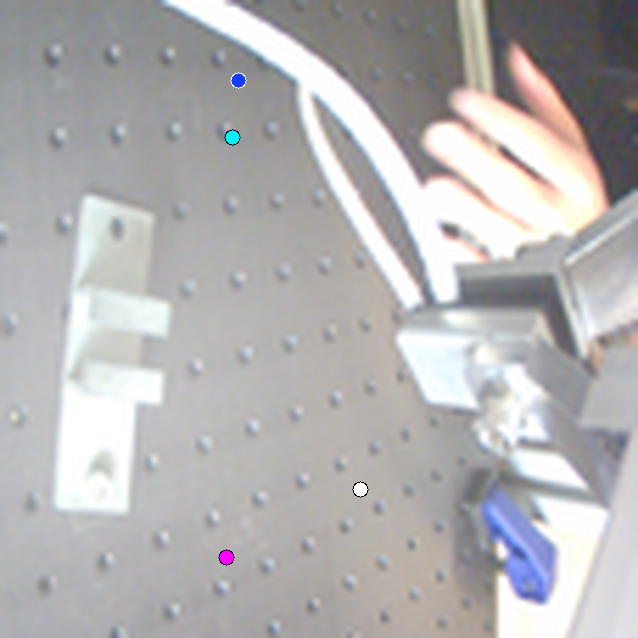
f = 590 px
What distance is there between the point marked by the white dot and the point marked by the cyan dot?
Approximately 14.8cm.

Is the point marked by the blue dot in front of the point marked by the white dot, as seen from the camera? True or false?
True.

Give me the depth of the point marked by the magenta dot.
Approximately 24.8cm.

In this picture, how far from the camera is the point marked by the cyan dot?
Approximately 25.1cm.

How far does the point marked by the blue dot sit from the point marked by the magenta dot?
Approximately 15.9cm.

